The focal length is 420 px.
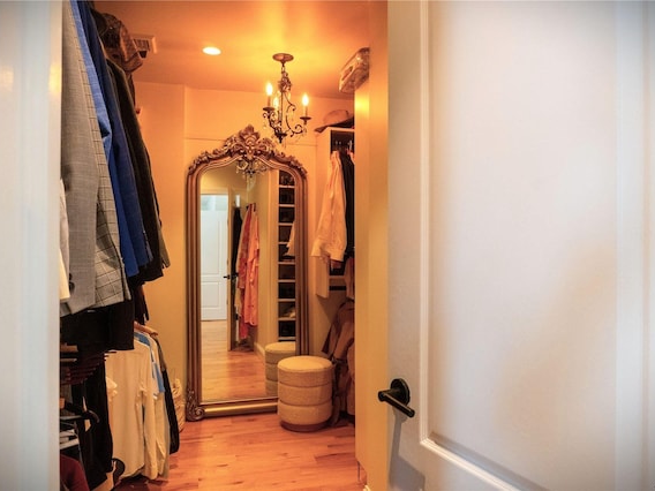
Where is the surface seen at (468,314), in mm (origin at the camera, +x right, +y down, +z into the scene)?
(255, 124, 758)

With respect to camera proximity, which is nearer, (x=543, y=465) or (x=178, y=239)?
(x=543, y=465)

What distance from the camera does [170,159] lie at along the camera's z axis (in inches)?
127

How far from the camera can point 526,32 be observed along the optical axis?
2.15 ft

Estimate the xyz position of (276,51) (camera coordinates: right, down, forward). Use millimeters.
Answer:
(-325, -1230, 2662)

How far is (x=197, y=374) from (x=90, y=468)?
202 cm

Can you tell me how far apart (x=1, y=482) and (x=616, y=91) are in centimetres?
99

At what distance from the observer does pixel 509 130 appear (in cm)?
68

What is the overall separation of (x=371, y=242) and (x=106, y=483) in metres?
1.37

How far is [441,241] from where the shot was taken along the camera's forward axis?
0.83 meters

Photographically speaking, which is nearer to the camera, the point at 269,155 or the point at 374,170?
the point at 374,170

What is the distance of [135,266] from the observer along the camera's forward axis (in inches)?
42.0

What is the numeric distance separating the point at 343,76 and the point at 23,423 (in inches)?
82.1

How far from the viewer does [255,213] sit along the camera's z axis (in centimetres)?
346

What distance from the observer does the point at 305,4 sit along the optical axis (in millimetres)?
2117

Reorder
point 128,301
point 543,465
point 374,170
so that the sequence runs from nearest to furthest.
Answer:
1. point 543,465
2. point 128,301
3. point 374,170

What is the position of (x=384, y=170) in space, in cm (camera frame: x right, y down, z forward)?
(25, -33, 182)

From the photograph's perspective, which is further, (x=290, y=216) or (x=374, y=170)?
(x=290, y=216)

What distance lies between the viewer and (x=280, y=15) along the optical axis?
2217 millimetres

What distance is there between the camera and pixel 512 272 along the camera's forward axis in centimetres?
68

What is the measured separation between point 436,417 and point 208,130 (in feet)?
10.1

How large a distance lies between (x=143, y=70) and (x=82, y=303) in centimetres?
267

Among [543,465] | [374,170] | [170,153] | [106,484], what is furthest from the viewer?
[170,153]
